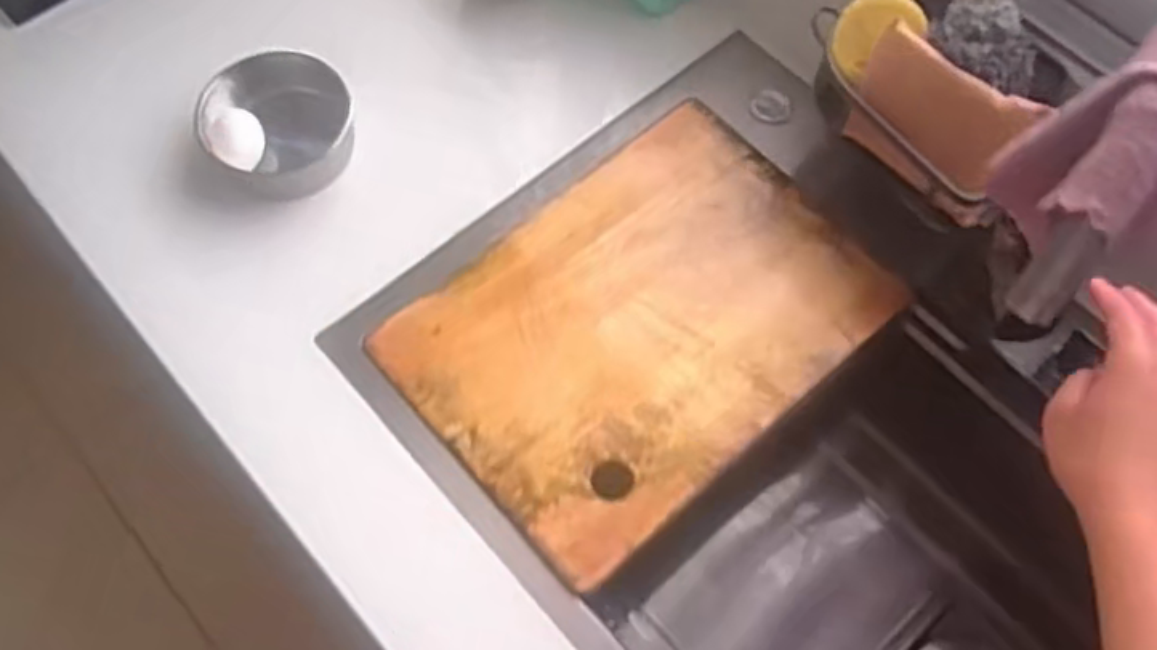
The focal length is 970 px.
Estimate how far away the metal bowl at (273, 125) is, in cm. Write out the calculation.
Edge pixels: (192, 125), (355, 125)
True size ≈ 12.9 cm
Size in pixels = 355 − 192 = 163 px
Depth = focal length × true size / size in pixels = 970 × 12.9 / 163 = 76.8 cm
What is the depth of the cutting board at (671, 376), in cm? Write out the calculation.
Edge pixels: (469, 472), (791, 181)
True size ≈ 32.7 cm
Size in pixels = √((791 − 469)² + (472 − 181)²) = 434 px
Depth = focal length × true size / size in pixels = 970 × 32.7 / 434 = 73.1 cm
